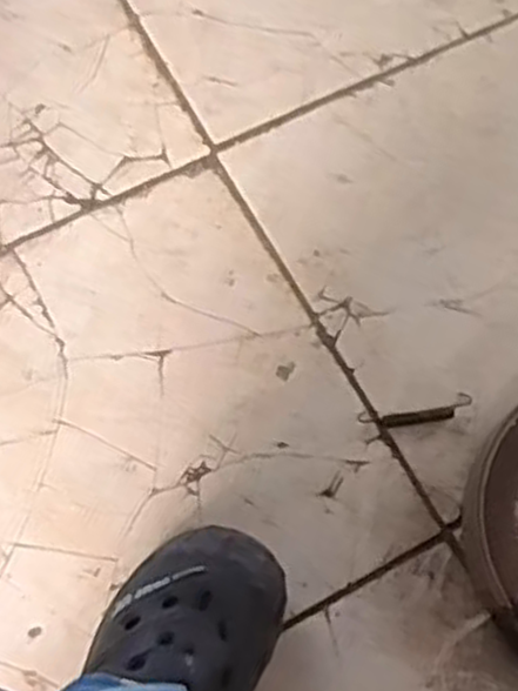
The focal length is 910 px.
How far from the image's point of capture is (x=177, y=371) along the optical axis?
2.525 ft

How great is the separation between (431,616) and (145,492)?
24.4 cm

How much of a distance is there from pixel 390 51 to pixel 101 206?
1.061ft

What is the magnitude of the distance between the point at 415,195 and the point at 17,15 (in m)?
0.44

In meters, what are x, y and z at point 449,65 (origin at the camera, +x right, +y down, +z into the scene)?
(0.187, -0.275, 0.885)

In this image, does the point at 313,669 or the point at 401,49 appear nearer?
the point at 313,669

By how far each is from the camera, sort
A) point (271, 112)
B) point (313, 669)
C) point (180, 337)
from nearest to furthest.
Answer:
point (313, 669) < point (180, 337) < point (271, 112)

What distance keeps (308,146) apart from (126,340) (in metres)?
0.26

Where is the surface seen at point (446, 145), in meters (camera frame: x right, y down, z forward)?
(0.177, -0.189, 0.850)

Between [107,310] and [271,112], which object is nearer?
[107,310]

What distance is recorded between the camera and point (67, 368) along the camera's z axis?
77.0cm

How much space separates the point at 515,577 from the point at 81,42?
63.9 cm

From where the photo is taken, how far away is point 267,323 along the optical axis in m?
0.79

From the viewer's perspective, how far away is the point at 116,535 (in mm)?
716

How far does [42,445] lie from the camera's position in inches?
29.35

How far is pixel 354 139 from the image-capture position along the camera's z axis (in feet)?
2.81

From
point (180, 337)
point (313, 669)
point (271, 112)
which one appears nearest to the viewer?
point (313, 669)

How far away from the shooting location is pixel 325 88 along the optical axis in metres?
0.88

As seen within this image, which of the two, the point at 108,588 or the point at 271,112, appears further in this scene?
the point at 271,112

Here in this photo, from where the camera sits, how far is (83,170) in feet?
2.77

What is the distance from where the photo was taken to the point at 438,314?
0.79m

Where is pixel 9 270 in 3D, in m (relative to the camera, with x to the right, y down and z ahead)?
(-0.220, -0.066, 0.808)

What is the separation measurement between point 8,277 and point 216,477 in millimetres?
259
